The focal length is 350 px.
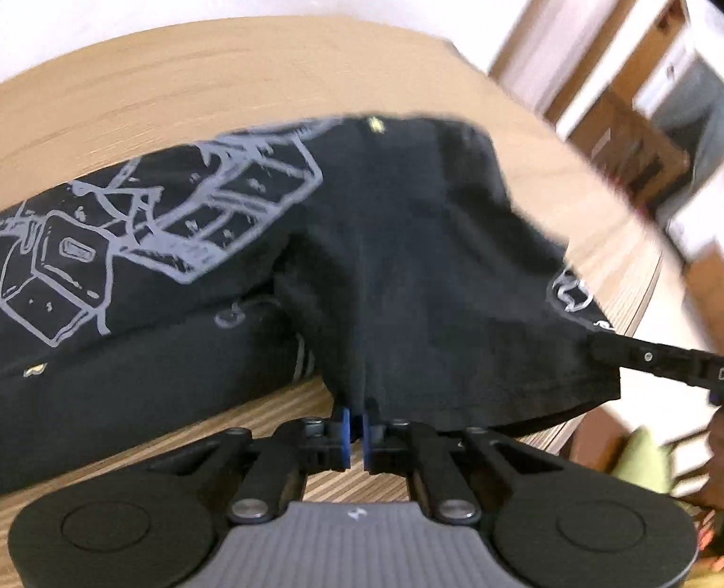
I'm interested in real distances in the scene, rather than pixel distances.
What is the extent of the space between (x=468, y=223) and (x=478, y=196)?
3.8 centimetres

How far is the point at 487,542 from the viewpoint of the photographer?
48 millimetres

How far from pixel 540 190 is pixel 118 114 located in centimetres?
53.1

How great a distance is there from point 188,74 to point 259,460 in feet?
1.565

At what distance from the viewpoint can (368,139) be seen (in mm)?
292

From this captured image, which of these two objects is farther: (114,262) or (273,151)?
(273,151)

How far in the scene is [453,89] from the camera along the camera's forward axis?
0.526 metres

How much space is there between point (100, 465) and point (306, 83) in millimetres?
460

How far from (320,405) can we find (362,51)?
581mm

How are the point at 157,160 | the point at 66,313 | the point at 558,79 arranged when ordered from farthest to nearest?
the point at 558,79, the point at 157,160, the point at 66,313

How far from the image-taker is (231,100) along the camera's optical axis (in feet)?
1.117

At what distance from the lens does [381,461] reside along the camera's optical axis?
9.5 cm

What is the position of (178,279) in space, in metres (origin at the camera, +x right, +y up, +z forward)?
(-0.112, 0.010, 0.197)

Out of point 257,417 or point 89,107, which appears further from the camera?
point 89,107

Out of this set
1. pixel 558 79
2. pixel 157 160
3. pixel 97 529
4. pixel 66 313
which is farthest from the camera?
pixel 558 79

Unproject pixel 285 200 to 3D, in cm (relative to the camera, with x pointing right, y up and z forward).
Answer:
(-5.5, 6.8, 24.5)

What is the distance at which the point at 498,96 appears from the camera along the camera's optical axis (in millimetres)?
581

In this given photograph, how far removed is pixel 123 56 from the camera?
1.179ft

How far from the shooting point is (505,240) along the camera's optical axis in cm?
28.0

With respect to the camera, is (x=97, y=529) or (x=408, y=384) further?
(x=408, y=384)

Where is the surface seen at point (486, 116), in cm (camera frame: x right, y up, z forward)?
(20.5, 29.5, 50.4)

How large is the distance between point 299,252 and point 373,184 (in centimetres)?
10.2

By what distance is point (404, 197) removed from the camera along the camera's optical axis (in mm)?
281
